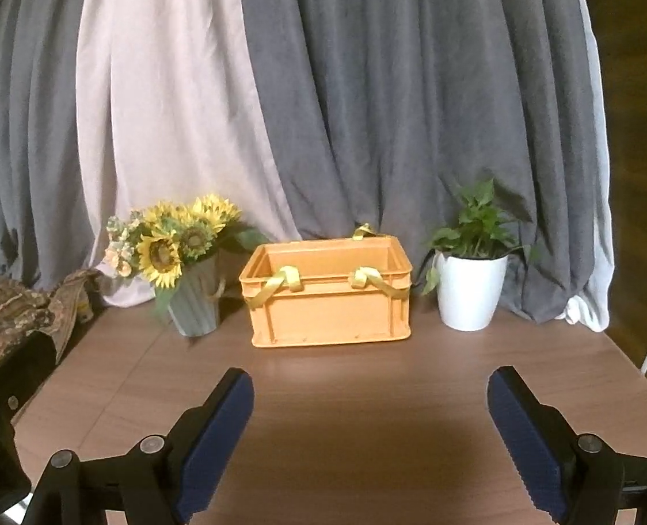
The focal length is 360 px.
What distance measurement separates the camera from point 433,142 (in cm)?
69.6

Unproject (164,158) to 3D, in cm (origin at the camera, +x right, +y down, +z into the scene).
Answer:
(-35.0, -22.4, 69.6)

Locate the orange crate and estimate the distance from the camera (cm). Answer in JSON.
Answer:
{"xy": [328, 290], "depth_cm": 58.7}

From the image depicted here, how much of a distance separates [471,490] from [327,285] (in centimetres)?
38.2

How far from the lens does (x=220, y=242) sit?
28.05 inches

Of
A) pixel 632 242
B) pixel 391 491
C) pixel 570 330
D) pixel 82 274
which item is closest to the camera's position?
pixel 391 491

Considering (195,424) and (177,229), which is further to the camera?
(177,229)

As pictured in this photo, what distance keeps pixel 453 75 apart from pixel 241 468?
0.751 metres

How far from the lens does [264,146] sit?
2.493ft

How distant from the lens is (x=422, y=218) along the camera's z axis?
695mm

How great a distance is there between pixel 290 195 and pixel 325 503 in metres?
0.633

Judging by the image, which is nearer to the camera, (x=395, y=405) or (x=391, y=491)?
(x=391, y=491)

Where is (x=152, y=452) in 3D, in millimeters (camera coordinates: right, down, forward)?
(-42, 44, 68)

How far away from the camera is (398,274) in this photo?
1.870ft

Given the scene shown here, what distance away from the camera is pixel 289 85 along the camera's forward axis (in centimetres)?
62.9

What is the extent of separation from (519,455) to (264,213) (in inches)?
28.33

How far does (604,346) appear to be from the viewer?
510mm

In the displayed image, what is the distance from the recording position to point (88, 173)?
72.3 cm
